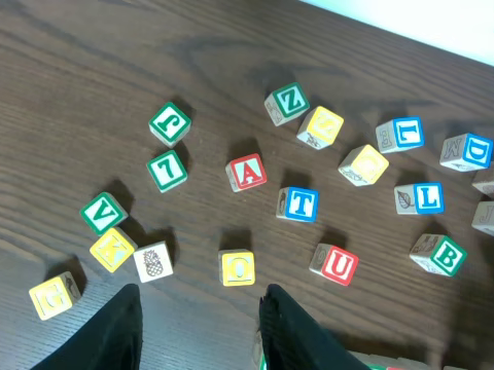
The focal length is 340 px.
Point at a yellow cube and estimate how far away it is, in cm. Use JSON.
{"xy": [112, 248], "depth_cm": 30.5}
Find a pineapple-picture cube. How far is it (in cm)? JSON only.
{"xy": [153, 268], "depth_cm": 30.6}
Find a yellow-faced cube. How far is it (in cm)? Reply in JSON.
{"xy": [236, 267], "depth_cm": 31.2}
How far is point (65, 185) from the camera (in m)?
0.34
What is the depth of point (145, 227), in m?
0.34
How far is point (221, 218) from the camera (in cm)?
34.5
